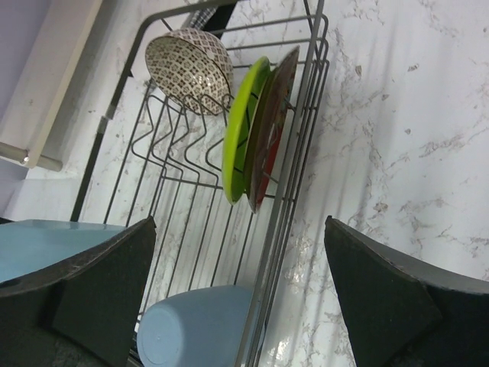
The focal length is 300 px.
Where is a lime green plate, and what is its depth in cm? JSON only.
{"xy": [241, 114], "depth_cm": 23.5}
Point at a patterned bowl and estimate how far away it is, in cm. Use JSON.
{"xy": [189, 64], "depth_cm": 40.7}
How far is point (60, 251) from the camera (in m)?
0.217
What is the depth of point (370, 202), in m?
0.302
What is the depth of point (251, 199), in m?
0.250
